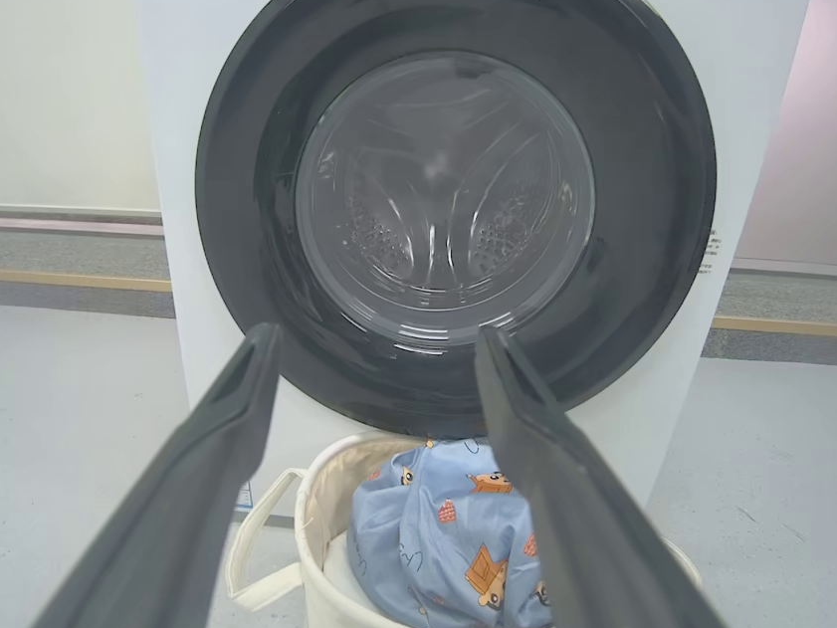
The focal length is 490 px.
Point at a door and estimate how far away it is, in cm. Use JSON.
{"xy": [457, 178], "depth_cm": 51.2}
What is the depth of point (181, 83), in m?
0.46
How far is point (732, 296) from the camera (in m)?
1.31
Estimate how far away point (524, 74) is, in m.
0.43
